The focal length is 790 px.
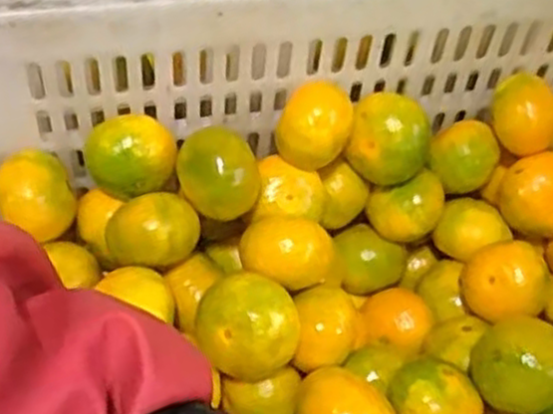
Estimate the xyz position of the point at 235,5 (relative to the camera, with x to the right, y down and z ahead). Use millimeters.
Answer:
(-28, -136, 530)

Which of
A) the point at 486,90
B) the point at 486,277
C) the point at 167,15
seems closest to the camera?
the point at 167,15

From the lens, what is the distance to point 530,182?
623 millimetres

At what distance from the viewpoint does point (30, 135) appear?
1.906 ft

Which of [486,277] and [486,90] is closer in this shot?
[486,277]

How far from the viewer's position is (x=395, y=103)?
1.954ft

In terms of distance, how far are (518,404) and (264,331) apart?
0.582 feet

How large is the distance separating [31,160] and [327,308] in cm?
23.1

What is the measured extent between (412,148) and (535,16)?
143mm

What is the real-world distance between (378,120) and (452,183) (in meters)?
0.098

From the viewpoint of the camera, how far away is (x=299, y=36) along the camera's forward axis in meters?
0.560

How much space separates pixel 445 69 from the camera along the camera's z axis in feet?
2.042

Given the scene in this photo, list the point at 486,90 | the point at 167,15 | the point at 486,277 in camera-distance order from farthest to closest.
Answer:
1. the point at 486,90
2. the point at 486,277
3. the point at 167,15

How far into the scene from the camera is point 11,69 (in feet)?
1.717

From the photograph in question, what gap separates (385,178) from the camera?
2.012ft

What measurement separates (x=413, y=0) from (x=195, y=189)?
0.676ft

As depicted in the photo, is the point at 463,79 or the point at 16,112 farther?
the point at 463,79

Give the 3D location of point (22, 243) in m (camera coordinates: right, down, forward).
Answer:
(-0.091, 0.013, 0.283)

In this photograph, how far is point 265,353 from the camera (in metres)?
0.500

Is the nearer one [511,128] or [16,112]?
[16,112]

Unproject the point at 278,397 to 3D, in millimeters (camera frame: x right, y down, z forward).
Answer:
(1, 132, 543)

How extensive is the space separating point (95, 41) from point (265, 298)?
0.669ft

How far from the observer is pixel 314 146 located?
1.854 feet
